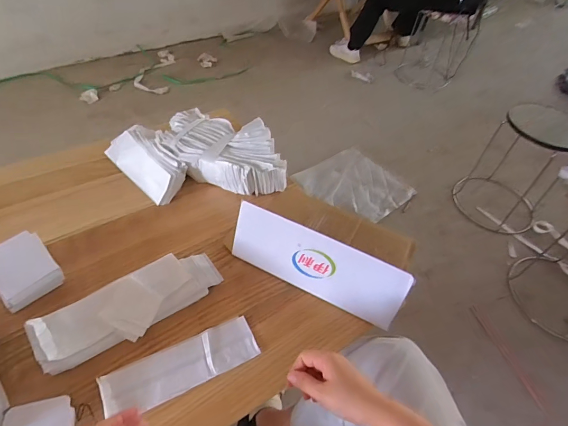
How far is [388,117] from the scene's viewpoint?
6.411 feet

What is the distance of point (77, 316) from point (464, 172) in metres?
1.53

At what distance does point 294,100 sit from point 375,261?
1.69 m

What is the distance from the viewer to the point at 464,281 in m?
1.35

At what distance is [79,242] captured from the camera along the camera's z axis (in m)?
0.71

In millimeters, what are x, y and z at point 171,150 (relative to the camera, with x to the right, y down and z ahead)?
(-263, -145, 821)

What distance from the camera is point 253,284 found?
0.68 meters

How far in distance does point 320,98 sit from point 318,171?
2.599 feet

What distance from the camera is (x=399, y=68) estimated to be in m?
2.38

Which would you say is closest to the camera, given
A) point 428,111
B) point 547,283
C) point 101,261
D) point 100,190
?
point 101,261

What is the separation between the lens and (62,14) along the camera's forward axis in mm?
2179

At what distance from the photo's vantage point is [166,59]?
227.9 cm

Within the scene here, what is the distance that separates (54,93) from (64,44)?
20.65 inches

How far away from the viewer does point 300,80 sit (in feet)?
7.74

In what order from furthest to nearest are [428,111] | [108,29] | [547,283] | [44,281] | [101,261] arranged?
[108,29] > [428,111] > [547,283] > [101,261] > [44,281]

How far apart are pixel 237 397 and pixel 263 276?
21.9cm

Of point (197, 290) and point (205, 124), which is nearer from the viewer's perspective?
point (197, 290)

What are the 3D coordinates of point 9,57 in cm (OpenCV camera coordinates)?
(-167.4, -95.1, 214.9)

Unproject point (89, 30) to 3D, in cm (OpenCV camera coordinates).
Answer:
(-126.4, -118.8, 229.0)

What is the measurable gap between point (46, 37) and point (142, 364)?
2.43m

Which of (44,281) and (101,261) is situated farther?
(101,261)

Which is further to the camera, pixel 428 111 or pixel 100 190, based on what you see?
pixel 428 111

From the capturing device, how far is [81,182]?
853mm
